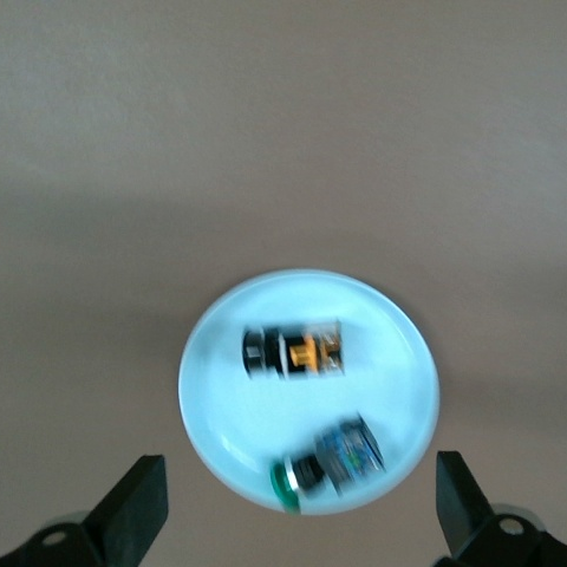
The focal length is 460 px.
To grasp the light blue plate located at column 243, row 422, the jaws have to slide left.
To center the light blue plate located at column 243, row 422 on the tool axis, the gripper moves 0.058 metres to the left and 0.056 metres down.
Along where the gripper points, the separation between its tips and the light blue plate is 0.181 metres.
